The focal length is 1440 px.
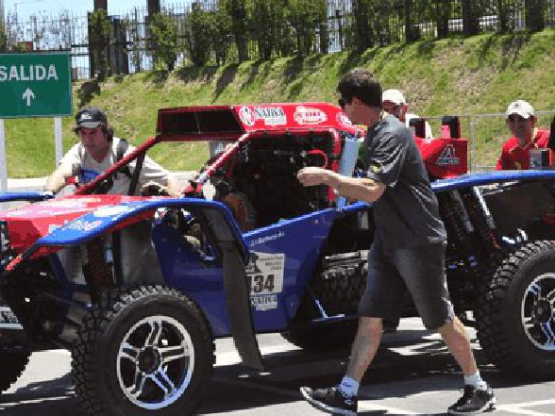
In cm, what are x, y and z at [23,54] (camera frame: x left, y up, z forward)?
(293, 177, 1661)

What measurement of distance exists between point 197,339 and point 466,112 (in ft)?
91.1

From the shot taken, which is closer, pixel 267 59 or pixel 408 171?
pixel 408 171

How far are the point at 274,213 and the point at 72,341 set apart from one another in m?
1.67

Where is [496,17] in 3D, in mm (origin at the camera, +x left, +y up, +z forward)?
(-5744, 5012, 38118)

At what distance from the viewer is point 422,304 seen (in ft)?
25.1

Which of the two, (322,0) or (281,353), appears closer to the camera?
(281,353)

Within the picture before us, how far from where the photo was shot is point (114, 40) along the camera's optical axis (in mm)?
50051

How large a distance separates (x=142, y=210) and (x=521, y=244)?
2505 millimetres

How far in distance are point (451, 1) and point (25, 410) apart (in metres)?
32.3

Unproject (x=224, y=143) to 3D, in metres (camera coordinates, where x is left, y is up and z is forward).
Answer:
(0.32, 0.39, 8.75)

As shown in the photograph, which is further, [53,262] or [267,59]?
[267,59]

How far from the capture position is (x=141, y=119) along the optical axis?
149 ft

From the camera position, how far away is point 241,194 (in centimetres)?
878

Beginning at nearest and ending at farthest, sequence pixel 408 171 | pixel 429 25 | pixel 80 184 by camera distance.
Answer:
pixel 408 171, pixel 80 184, pixel 429 25

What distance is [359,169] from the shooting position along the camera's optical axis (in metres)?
9.05

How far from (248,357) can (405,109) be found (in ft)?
11.3

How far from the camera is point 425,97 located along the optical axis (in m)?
36.4

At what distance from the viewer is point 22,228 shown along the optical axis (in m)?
7.67

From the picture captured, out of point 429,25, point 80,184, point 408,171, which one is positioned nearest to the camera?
point 408,171

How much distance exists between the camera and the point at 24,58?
53.8 feet

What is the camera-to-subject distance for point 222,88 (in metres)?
44.4

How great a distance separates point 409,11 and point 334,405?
33.2 meters
